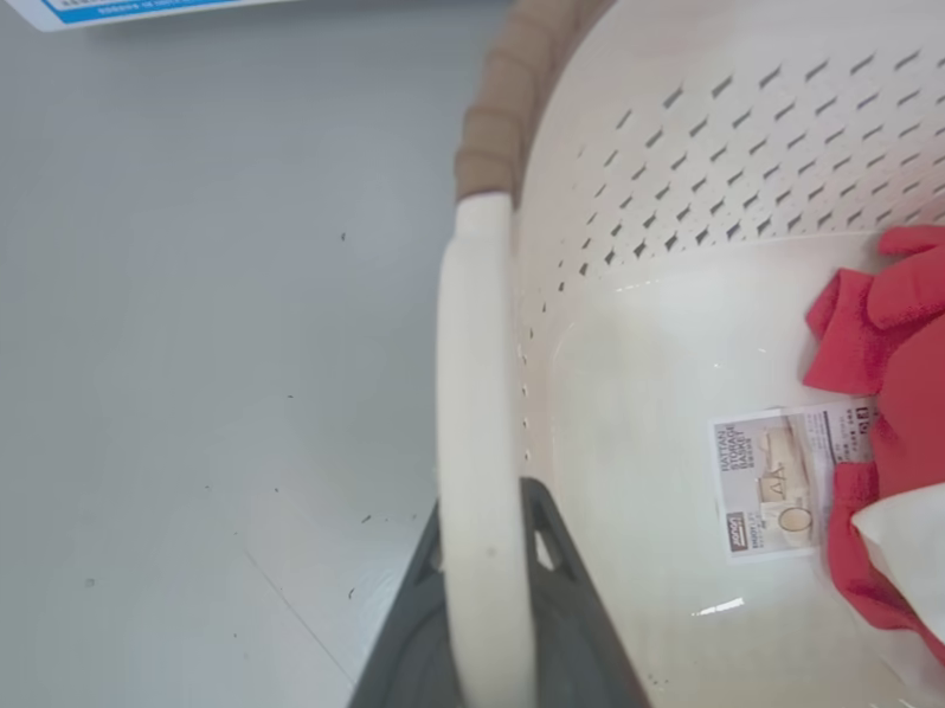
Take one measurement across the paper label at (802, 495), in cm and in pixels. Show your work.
True span ≈ 5.7 cm
Endpoints: (790, 409), (810, 551)
Span in the image = √((810 − 790)² + (551 − 409)²) = 143 px
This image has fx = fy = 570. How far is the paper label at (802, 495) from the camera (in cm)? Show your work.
Depth = focal length × true span / span in the image = 570 × 5.7 / 143 = 22.7 cm
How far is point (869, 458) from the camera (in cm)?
22.6
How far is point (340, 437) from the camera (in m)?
0.23
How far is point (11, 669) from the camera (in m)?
0.22
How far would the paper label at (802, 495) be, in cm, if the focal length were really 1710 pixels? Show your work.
Depth = focal length × true span / span in the image = 1710 × 5.7 / 143 = 68.2 cm
